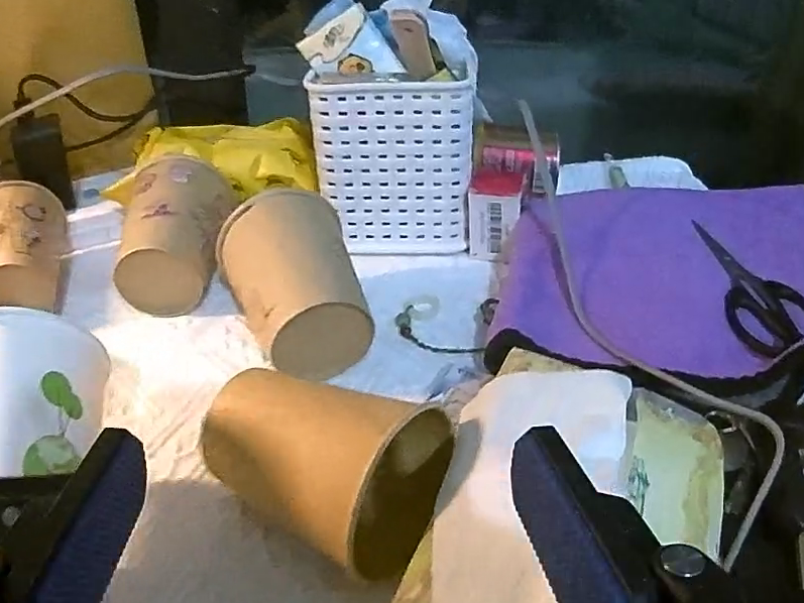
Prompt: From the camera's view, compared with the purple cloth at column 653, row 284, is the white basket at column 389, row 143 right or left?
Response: left

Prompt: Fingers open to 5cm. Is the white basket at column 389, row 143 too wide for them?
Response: yes

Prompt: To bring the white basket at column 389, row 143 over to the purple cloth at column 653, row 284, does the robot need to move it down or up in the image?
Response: down

